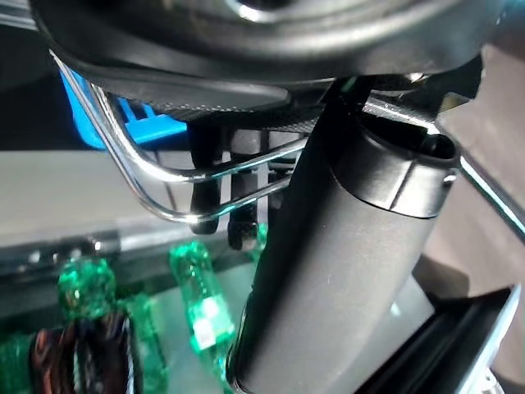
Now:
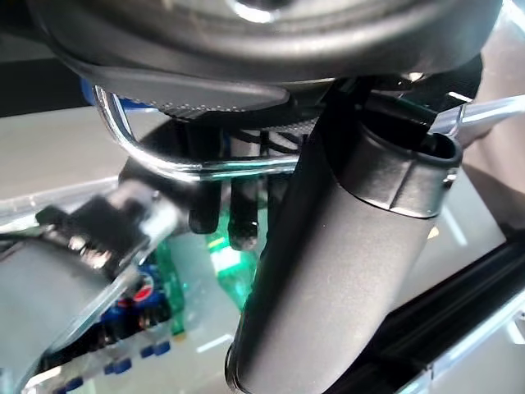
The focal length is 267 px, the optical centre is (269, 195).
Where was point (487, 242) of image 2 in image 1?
[418, 314]
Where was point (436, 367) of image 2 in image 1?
out of view
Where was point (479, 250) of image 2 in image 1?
[412, 323]
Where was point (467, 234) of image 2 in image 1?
[400, 306]
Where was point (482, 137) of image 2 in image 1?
hidden
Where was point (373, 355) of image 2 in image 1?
out of view
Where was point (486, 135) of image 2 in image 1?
hidden
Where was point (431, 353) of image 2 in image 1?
out of view
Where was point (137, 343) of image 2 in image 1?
out of view
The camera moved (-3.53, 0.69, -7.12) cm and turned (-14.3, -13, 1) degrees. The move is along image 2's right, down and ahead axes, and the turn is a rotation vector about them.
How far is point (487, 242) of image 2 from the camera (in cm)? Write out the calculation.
Same point in image 1: (418, 314)
Lens distortion: small
With the camera's turn undone = (418, 314) rotated by (14.3, 13, -1) degrees = (495, 250)
Disparity in x = 495 − 487 = 8 px, too small to triangulate
Estimated depth ≈ 82.5 cm
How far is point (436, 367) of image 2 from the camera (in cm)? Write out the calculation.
Same point in image 1: out of view, so can't triangulate
Estimated depth ≈ 39.9 cm
